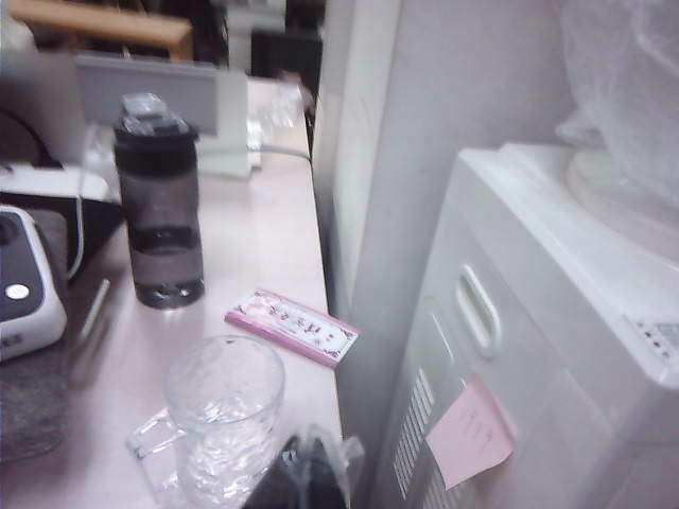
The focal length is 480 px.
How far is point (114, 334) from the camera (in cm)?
47.2
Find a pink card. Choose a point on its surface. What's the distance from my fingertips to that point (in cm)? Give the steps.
Where the fingertips would meet: pixel (301, 449), depth: about 9.5 cm
Pink card: pixel (292, 323), depth: about 50.4 cm
Ahead = object depth - fingertip depth = 50.4 - 9.5 = 40.9 cm
Right of the fingertips: about -5.0 cm
Down from the fingertips: about 3.3 cm
Total distance = sqrt(ahead^2 + right^2 + down^2) = sqrt(40.9^2 + (-5.0)^2 + 3.3^2) = 41.3 cm
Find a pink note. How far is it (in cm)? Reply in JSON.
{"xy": [472, 429], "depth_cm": 37.9}
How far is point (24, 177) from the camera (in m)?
0.551
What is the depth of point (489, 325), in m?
0.371
